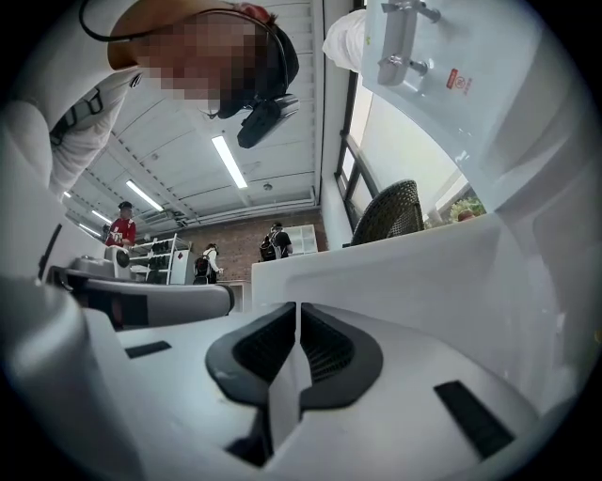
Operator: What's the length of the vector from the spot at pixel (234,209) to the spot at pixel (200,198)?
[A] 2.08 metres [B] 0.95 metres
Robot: B
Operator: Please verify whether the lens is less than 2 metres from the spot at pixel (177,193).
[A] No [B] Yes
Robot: A
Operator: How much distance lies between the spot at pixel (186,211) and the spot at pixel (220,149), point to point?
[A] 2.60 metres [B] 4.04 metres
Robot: A
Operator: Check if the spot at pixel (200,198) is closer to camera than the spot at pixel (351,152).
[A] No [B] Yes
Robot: A
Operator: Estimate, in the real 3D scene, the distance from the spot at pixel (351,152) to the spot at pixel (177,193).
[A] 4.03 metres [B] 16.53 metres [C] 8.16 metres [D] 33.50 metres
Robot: A
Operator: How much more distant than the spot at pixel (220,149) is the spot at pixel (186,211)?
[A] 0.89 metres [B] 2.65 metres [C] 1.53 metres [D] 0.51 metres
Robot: C
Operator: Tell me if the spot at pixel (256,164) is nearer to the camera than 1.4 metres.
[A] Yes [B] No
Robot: B
